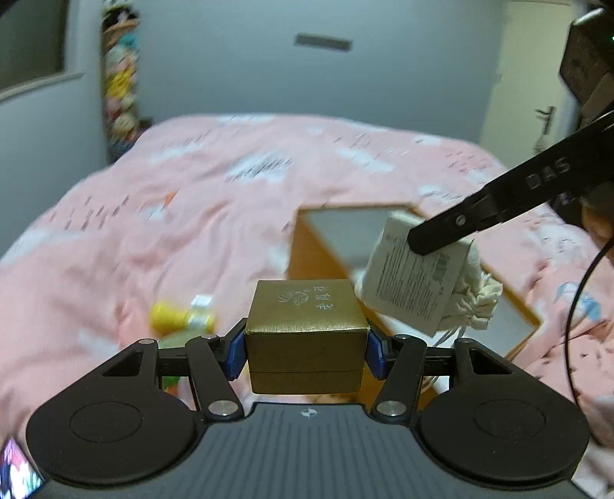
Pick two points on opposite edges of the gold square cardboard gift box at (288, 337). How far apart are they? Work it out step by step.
Real size ≈ 5.3 cm
Opposite edges: (246, 337), (367, 337)
Size in pixels = 367 - 246 = 121 px
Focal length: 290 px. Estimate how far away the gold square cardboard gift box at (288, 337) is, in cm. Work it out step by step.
Distance = focal length · real size / size in pixels = 290 · 5.3 / 121 = 12.7 cm
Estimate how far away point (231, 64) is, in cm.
161.1
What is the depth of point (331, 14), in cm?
147.4
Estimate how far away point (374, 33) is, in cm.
158.9
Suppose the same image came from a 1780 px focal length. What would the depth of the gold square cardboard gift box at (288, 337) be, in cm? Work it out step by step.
Distance = focal length · real size / size in pixels = 1780 · 5.3 / 121 = 78.0 cm
